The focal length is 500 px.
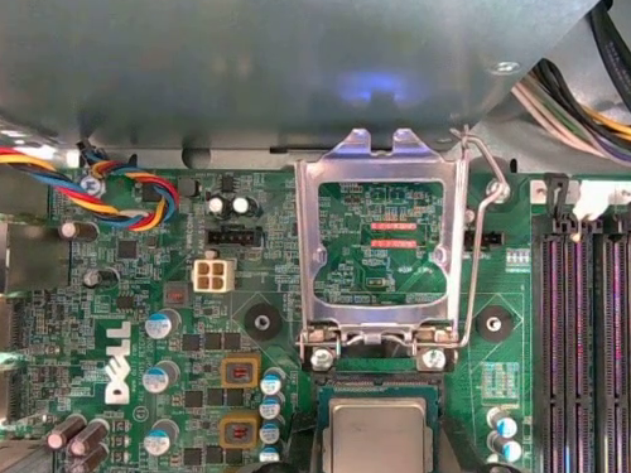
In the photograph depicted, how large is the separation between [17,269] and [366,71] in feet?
0.36

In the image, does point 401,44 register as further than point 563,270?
No

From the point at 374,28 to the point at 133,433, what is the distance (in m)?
0.14

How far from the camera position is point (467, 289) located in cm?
16.0

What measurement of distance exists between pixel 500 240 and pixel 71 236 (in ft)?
0.44

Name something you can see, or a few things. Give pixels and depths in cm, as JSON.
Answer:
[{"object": "cpu", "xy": [380, 448], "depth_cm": 15.1}, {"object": "green motherboard", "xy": [136, 309], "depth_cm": 16.6}]

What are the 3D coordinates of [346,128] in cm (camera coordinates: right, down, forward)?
(0.9, -3.1, 14.4)

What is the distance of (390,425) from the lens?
15.1cm

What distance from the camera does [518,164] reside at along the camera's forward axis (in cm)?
17.2

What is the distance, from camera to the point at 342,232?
0.16 metres

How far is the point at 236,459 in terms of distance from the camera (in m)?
0.16

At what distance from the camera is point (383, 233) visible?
0.16 meters

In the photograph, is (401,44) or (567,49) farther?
(567,49)

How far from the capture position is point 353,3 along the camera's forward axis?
0.07 meters

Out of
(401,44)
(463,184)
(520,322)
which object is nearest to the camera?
(401,44)

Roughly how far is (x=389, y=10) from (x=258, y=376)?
0.12 metres

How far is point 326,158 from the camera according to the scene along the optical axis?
0.14 m

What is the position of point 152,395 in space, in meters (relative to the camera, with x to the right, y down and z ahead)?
(-0.053, 0.051, 0.164)
